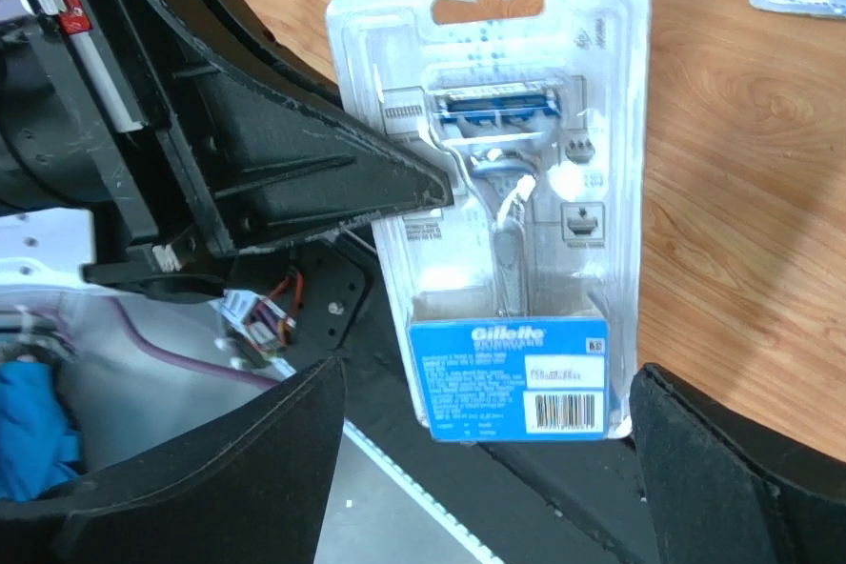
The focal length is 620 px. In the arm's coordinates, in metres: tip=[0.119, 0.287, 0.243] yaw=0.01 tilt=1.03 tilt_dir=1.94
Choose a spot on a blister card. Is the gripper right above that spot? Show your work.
Blister card: pixel (509, 96)
Going straight down, the gripper lands at: (607, 363)
Offset right in the image ≈ -0.017 m
Offset up in the image ≈ 0.088 m
Image right, in the arm's axes = (cos(yaw), sin(yaw)) = (cos(0.01), sin(0.01)) = (1.000, 0.010)
Image up, in the arm's axes = (-sin(yaw), cos(yaw)) = (-0.010, 1.000)
Move = offset right × image right + offset up × image up = -0.017 × (1.000, 0.010) + 0.088 × (-0.010, 1.000) = (-0.018, 0.088) m
Target = tip + move = (0.119, 0.287) + (-0.018, 0.088) = (0.101, 0.375) m
Length of the move = √((-0.018)² + 0.088²) = 0.090 m
Lined up (within 0.02 m)? 0.090 ≥ 0.02, so no
